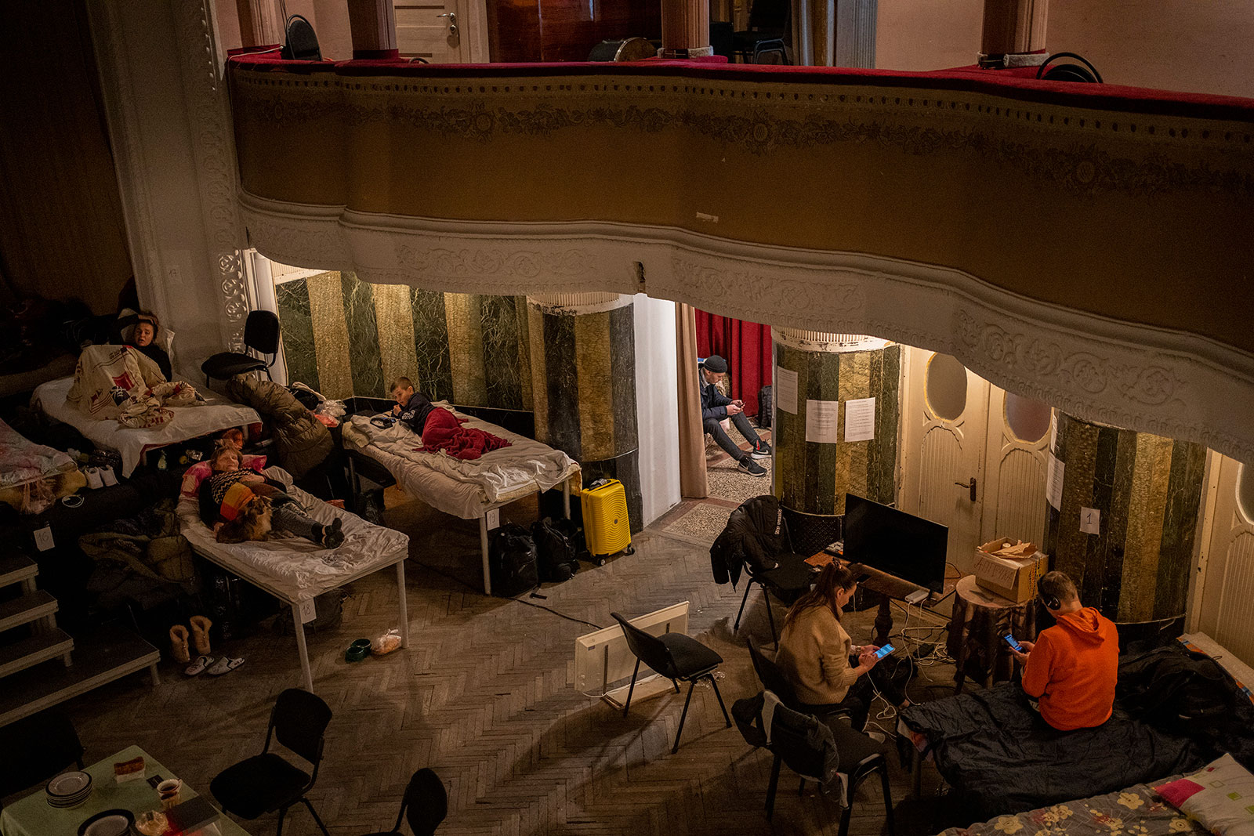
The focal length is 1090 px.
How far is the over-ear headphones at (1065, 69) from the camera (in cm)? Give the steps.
Opposite edges: (1036, 75), (1103, 79)
True size ≈ 30.8 cm
Size in pixels = √((1103 - 1036)² + (79 - 75)²) = 67 px
Depth = focal length × true size / size in pixels = 1090 × 30.8 / 67 = 501.1 cm
